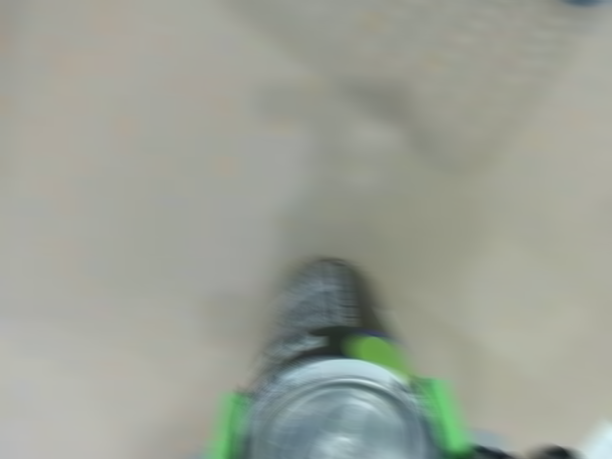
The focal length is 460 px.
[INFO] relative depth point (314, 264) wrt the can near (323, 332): 9.9 centimeters.
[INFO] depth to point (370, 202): 24.6 centimeters.
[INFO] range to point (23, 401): 25.9 centimeters.
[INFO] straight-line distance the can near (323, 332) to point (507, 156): 16.9 centimeters.
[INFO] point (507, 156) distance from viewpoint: 24.3 centimeters.
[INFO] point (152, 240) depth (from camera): 24.9 centimeters.
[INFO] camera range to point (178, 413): 25.8 centimeters.
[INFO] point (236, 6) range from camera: 23.8 centimeters.
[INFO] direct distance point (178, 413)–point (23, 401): 11.8 centimeters.
